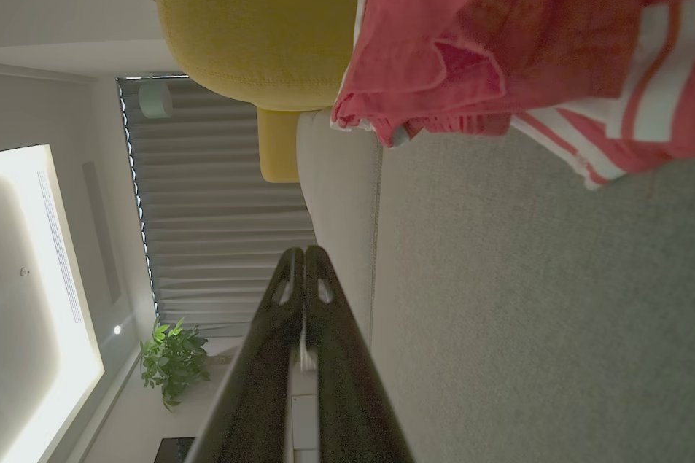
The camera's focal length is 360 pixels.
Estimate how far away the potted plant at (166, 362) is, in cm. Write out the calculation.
Actual size ~ 71.4 cm
Edge pixels: (143, 381), (201, 336)
Apparent size = sqrt((201 - 143)**2 + (381 - 336)**2) = 73 px
Distance = focal length * actual size / apparent size = 360 * 71.4 / 73 = 352.1 cm
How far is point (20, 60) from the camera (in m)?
2.058
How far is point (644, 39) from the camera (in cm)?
9.0
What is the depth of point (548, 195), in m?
0.152
